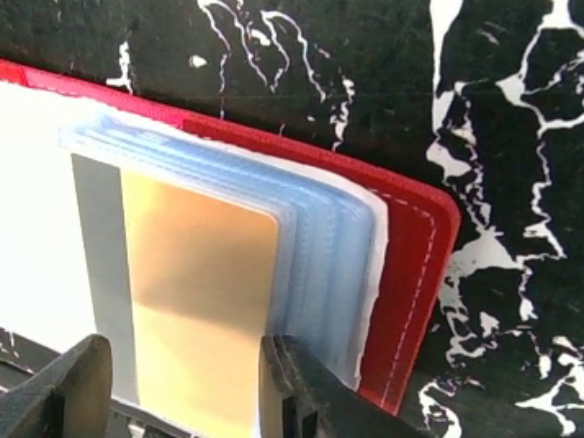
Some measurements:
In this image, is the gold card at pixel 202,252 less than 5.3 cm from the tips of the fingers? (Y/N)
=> Y.
